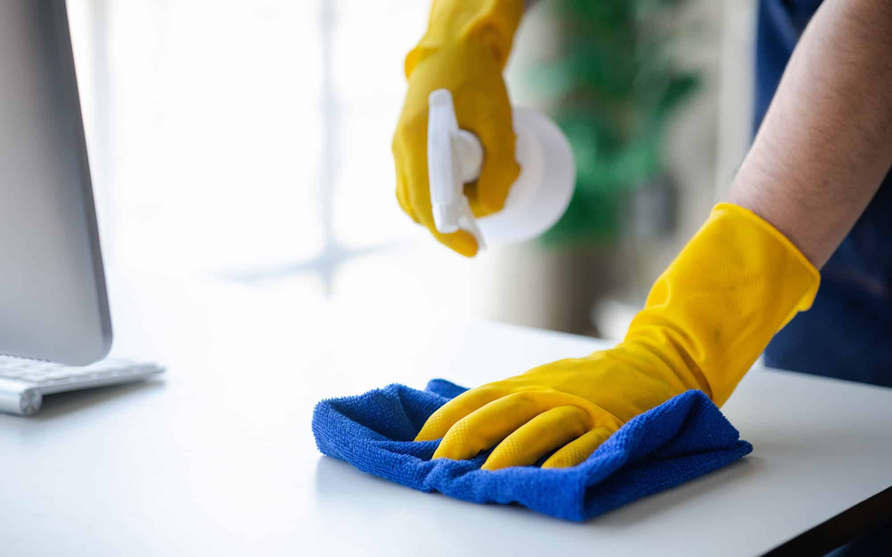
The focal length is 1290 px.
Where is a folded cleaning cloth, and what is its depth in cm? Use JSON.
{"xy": [540, 489], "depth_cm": 71.1}
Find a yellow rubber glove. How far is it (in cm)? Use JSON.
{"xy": [651, 353], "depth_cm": 89.0}
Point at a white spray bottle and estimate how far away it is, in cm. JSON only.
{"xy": [525, 190], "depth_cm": 112.5}
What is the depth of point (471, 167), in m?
1.08
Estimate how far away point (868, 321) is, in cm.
123.5
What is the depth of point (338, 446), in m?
0.79
